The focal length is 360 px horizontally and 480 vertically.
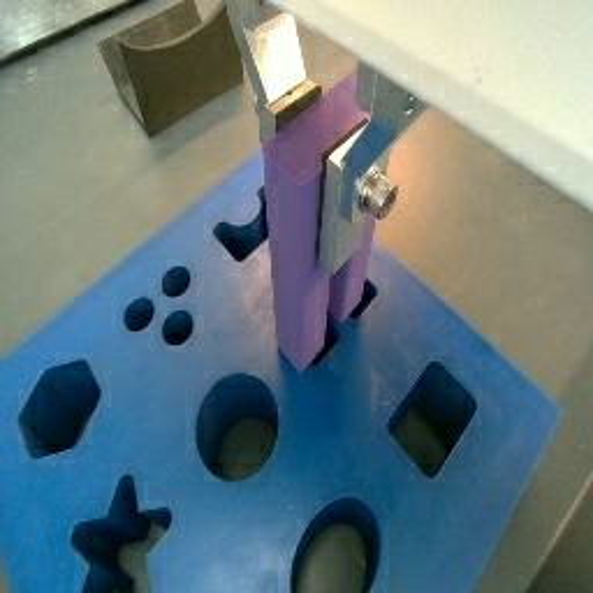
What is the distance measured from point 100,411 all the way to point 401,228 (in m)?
0.242

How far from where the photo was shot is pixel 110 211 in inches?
12.98

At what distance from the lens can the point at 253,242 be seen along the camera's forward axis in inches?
10.12

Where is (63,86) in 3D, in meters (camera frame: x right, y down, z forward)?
(-0.268, -0.189, 0.426)

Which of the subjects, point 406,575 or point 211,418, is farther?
point 211,418

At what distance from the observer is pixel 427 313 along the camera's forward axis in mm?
208

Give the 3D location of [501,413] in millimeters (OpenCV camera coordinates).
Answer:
(107, 43, 181)

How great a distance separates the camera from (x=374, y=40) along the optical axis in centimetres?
7.2

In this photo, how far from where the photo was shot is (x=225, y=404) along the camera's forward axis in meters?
0.212

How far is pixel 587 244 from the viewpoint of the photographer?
28.8 centimetres

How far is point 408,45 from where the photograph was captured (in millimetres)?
68

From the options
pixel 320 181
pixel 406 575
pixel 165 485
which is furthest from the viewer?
pixel 165 485

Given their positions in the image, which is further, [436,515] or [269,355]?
[269,355]

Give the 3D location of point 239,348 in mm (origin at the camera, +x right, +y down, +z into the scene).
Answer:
(-28, 21, 204)

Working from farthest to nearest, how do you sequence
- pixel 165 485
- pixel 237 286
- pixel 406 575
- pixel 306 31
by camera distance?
pixel 306 31 > pixel 237 286 > pixel 165 485 > pixel 406 575

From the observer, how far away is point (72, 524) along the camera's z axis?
167 mm

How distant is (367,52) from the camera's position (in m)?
0.074

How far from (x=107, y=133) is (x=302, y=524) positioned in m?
0.363

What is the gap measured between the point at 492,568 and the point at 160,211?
12.25 inches

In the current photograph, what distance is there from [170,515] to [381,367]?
0.120 m

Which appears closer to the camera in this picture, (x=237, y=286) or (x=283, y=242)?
(x=283, y=242)

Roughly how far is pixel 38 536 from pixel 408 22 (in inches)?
8.20

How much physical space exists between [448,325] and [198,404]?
0.142 meters
